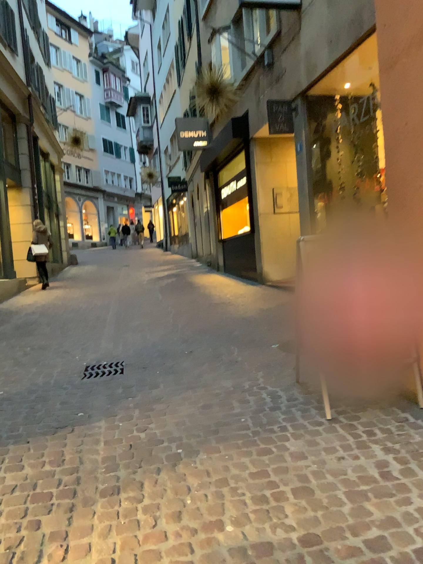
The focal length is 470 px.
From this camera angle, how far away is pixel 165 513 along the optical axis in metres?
2.06

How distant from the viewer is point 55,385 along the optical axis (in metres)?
3.82

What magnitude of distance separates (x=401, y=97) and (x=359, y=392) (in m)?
1.96

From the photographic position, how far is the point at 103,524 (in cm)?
202

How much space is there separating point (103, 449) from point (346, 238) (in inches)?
78.0

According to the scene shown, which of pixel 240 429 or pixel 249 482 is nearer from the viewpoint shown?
pixel 249 482

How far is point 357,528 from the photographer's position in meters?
1.87

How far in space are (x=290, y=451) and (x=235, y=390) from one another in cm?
102

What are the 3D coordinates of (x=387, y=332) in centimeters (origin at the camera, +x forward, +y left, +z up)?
(305, -116, -37)

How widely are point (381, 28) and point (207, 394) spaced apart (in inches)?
108

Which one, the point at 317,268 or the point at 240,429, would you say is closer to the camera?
the point at 240,429

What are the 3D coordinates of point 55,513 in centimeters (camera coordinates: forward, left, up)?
(211, 70, -107)

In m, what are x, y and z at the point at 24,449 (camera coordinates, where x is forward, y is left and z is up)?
(2.73, 1.09, -1.02)

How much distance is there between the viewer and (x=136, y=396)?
3.49 meters

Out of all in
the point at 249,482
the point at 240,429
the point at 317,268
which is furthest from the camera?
the point at 317,268

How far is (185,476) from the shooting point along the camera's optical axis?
2352 millimetres

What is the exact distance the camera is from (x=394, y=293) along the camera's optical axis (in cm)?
307

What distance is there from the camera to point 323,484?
2.18 meters

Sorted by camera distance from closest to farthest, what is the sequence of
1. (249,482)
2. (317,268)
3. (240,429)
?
(249,482), (240,429), (317,268)

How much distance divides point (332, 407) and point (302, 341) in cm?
160

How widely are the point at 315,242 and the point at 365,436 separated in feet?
3.98

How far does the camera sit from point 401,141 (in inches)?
117
